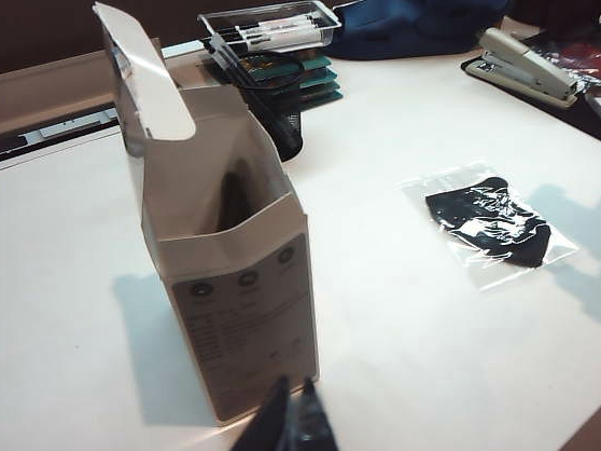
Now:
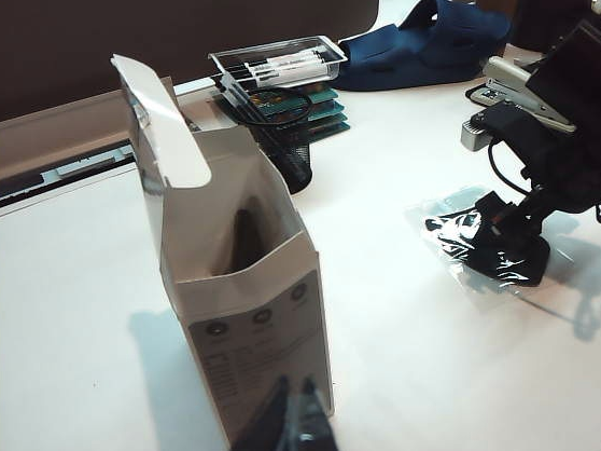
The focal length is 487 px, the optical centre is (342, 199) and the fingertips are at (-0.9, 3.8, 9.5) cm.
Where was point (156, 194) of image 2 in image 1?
[140, 156]
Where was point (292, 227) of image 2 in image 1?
[281, 191]
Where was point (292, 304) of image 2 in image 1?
[279, 268]
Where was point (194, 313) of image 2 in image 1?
[177, 273]
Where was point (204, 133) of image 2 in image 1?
[190, 90]
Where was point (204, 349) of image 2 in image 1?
[187, 310]
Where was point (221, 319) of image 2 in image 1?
[205, 280]
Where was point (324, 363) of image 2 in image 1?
[310, 328]
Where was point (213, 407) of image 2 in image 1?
[197, 370]
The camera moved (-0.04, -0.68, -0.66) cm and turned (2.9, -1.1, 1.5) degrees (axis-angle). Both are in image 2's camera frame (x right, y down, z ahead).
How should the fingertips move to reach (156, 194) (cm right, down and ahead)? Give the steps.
Same point in image 1: (140, 156)
Lens distortion: small
Without the rotation = (140, 156) rotated by (-2.9, 1.1, -1.5) degrees = (151, 186)
Shift in y = 186 − 194 = -8 px, too small to triangulate
Depth ≈ 21.6 cm
Right of the camera = (x − centre x) × depth / focal length = (156 − 342) × 21.6 / 487 = -8.2 cm
Down from the camera = (y − centre y) × depth / focal length = (194 − 199) × 21.6 / 487 = -0.2 cm
From the fingertips = (right, down, depth) − fingertips = (-8.2, -0.2, 21.6) − (-0.9, 3.8, 9.5) = (-7.3, -4.0, 12.1) cm
Is that point where the fingertips would close? no
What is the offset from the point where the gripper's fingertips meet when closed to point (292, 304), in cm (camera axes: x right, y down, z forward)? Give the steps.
Same point in image 1: (279, 268)
Lens distortion: small
Without the rotation = (279, 268) rotated by (-2.9, 1.1, -1.5) degrees = (290, 295)
Shift in y = 295 − 304 = -9 px, too small to triangulate
Depth ≈ 26.5 cm
Right of the camera = (x − centre x) × depth / focal length = (292 − 342) × 26.5 / 487 = -2.7 cm
Down from the camera = (y − centre y) × depth / focal length = (304 − 199) × 26.5 / 487 = 5.7 cm
From the fingertips = (right, down, depth) − fingertips = (-2.7, 5.7, 26.5) − (-0.9, 3.8, 9.5) = (-1.8, 1.9, 17.0) cm
Is that point where the fingertips would close? no
